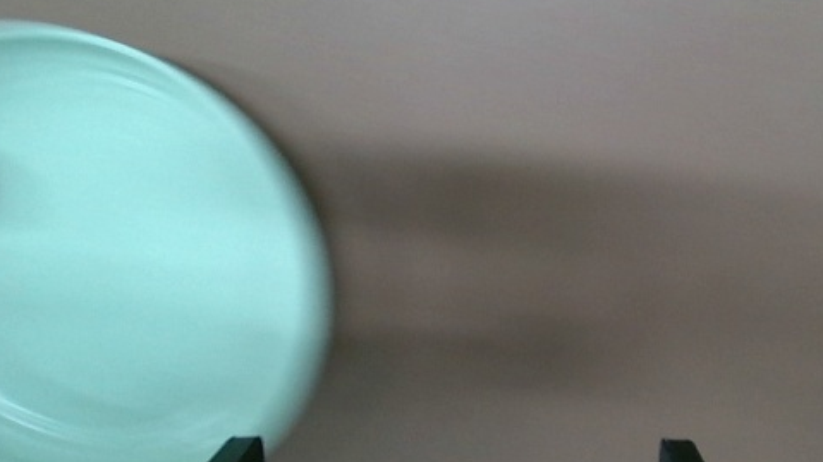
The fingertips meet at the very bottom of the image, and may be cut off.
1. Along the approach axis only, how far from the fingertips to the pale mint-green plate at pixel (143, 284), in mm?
~120mm
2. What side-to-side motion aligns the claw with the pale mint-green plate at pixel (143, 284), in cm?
14.4cm to the left
